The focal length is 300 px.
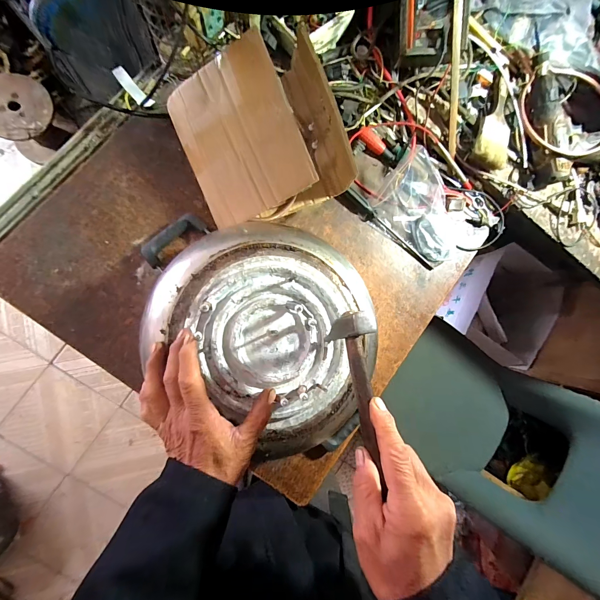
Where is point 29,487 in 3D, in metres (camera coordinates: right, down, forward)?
(-0.986, 0.683, 1.101)

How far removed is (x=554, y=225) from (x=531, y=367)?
889mm

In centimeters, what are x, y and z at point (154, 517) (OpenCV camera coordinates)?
(-13.8, 20.5, 28.6)

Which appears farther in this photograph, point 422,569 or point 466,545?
point 466,545

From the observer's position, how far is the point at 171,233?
47.0cm

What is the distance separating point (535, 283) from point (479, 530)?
39.18 inches

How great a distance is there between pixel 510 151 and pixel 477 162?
81 mm

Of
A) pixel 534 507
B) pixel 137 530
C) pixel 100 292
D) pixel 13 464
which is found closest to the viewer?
pixel 137 530

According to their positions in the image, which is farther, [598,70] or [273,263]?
[598,70]

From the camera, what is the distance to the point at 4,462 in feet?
3.575

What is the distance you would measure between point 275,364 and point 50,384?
122.1cm

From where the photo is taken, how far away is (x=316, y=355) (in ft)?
1.185

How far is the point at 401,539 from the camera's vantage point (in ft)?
0.722

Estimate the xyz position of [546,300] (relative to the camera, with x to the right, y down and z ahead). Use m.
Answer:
(1.022, 0.002, 1.253)

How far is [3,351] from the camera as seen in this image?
1104mm

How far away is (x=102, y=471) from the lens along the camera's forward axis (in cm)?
119.5

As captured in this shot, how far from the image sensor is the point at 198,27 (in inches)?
14.98

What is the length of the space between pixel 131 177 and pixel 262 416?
0.407m

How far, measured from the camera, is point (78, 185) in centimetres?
45.4

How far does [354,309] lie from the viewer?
38.2 cm

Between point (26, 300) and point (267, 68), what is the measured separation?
46.1 cm

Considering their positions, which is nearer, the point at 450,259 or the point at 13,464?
the point at 450,259

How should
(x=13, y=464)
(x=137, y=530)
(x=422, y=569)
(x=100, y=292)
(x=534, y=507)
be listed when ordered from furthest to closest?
(x=13, y=464)
(x=534, y=507)
(x=100, y=292)
(x=137, y=530)
(x=422, y=569)
